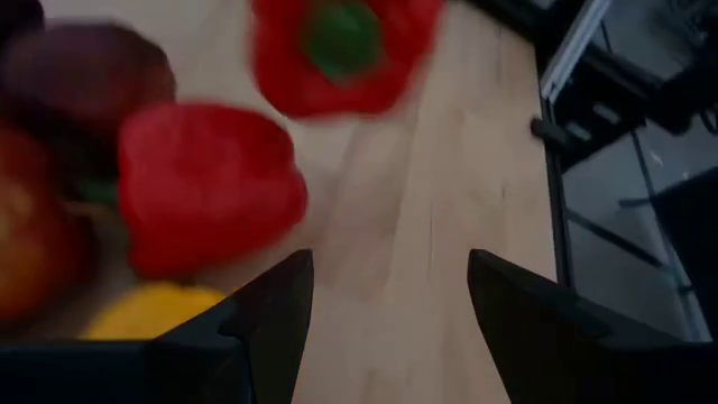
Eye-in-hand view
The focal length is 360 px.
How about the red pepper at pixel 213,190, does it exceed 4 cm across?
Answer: yes
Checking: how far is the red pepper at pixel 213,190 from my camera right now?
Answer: approx. 14.1 cm
